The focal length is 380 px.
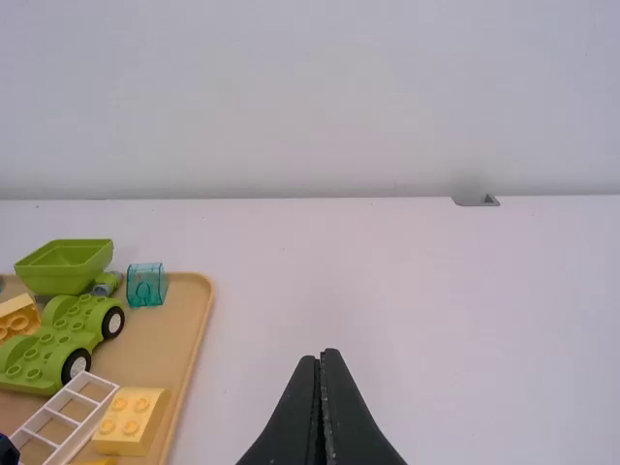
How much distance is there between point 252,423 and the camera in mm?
277

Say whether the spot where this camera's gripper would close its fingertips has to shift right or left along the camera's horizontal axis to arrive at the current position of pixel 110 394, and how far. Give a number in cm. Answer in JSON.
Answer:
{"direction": "left", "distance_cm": 15.2}

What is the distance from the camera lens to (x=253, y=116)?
533 mm

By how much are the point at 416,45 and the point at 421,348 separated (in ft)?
1.249

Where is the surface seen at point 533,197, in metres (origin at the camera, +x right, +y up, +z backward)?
(0.332, 0.060, -0.579)

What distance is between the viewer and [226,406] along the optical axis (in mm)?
288

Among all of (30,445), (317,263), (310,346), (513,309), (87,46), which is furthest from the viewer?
(87,46)

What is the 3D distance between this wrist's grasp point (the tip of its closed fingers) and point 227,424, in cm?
21.9

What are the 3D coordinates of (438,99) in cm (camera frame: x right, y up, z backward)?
(16.7, 19.1, -52.4)

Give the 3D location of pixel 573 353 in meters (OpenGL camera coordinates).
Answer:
(0.225, -0.103, -0.331)

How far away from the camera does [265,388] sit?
0.301m

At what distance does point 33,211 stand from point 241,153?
0.306m

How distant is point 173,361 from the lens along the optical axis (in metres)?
0.317

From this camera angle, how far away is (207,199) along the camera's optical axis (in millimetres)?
571

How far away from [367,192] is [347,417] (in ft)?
1.805

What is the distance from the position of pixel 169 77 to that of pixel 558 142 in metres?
0.565

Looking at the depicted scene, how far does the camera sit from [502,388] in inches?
11.87

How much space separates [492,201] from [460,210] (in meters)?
0.071

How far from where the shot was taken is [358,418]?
2.42 inches

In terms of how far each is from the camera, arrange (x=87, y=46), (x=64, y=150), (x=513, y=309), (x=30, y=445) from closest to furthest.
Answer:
(x=30, y=445) → (x=513, y=309) → (x=87, y=46) → (x=64, y=150)

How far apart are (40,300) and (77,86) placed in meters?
0.310

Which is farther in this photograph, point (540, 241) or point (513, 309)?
point (540, 241)

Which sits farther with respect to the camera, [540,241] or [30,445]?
[540,241]

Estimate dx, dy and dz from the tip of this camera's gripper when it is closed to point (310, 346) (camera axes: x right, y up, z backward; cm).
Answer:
(-0.8, -6.4, -24.3)

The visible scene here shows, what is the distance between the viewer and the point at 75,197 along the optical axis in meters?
0.593

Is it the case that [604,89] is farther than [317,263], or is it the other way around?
[604,89]

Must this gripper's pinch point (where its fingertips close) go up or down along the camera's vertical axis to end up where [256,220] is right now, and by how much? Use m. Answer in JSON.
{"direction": "up", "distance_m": 0.056}
